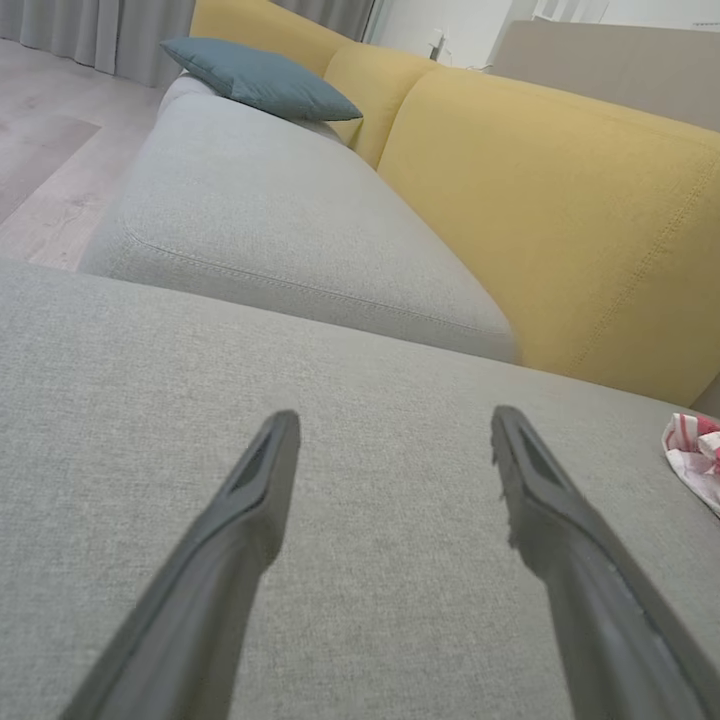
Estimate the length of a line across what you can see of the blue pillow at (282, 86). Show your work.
Physical size ~ 67.0 cm
Opposite edges: (161, 43), (362, 116)
Apparent size = sqrt((362 - 161)**2 + (116 - 43)**2) = 214 px
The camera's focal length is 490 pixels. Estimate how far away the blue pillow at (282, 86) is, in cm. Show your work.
Depth = focal length * physical size / apparent size = 490 * 67.0 / 214 = 153.4 cm
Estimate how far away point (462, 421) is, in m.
0.338
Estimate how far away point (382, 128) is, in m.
1.552
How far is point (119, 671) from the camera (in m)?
0.054
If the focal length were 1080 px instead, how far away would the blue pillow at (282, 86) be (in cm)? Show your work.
Depth = focal length * physical size / apparent size = 1080 * 67.0 / 214 = 338.1 cm
